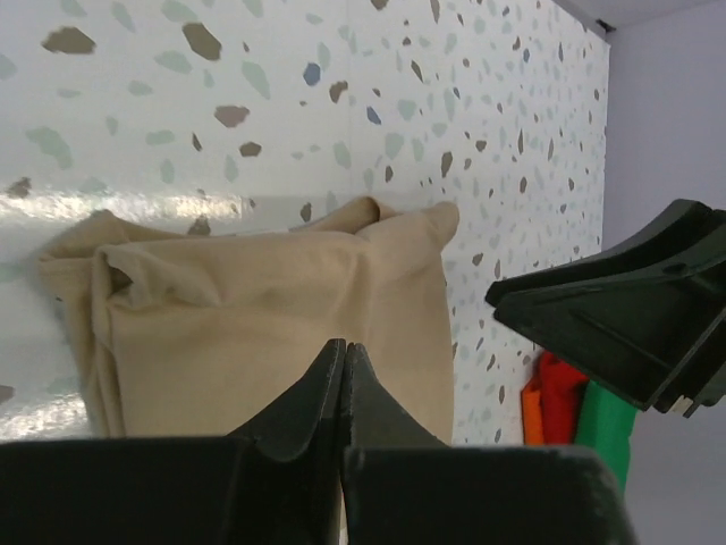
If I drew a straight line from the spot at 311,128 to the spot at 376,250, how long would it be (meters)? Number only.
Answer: 0.095
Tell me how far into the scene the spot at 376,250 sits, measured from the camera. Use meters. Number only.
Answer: 0.248
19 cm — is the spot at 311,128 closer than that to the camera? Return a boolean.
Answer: False
